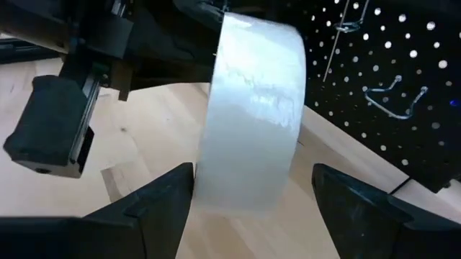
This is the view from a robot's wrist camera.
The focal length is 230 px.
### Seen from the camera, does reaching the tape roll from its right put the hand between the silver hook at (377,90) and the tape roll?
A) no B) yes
B) yes

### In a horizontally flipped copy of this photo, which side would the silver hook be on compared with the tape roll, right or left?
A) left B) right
A) left

